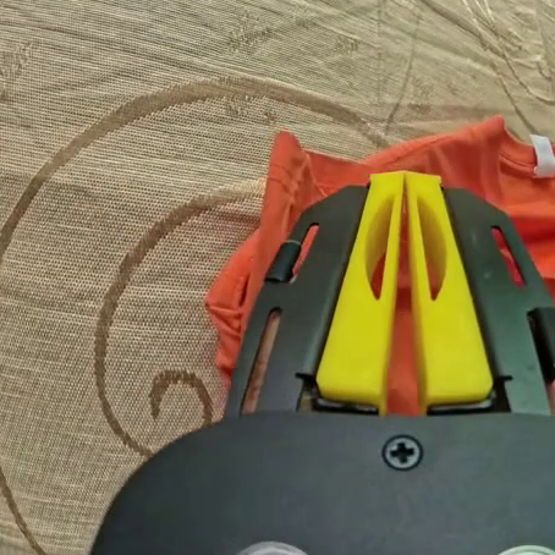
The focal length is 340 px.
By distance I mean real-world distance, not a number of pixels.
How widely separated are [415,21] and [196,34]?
19.1 centimetres

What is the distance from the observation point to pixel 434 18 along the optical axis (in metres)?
0.234

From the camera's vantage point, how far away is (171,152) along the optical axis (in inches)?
7.54

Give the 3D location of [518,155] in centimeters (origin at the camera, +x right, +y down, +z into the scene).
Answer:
(23.4, -11.3, 26.6)

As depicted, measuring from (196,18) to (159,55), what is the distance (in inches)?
1.44

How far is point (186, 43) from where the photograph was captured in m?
0.188

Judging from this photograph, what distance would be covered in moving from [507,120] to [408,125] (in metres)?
0.142

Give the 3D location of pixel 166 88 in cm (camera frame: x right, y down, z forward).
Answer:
(-7.3, -10.5, 18.8)

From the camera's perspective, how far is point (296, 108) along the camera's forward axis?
8.28 inches

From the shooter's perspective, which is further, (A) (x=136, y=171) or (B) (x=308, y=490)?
(A) (x=136, y=171)

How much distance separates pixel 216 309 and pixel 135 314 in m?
0.046

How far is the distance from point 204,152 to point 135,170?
1.63 inches

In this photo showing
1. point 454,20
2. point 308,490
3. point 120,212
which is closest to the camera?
point 308,490

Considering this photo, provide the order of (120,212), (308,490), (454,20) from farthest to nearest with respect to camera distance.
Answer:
(454,20) > (120,212) > (308,490)

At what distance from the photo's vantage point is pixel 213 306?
0.188 meters

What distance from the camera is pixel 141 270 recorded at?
0.189 m

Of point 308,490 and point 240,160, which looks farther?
point 240,160

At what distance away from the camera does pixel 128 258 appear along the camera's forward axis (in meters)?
0.187

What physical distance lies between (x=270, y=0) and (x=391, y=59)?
0.350ft

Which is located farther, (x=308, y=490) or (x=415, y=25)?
(x=415, y=25)

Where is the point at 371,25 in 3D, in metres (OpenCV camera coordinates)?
(0.062, -0.198, 0.218)

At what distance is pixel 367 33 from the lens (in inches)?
8.58

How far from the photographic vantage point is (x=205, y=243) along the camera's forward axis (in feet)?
0.652
